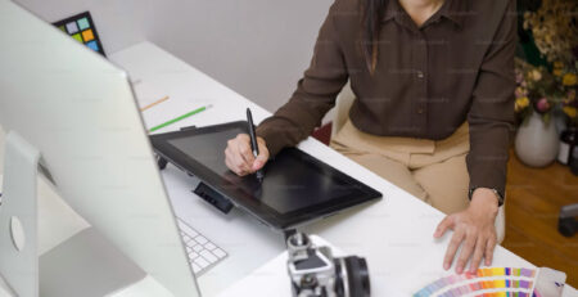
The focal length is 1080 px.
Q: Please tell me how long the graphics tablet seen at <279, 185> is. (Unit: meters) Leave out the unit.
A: 0.47
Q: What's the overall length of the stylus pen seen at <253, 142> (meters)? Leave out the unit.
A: 0.15
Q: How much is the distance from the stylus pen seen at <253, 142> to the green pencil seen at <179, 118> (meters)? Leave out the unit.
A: 0.31
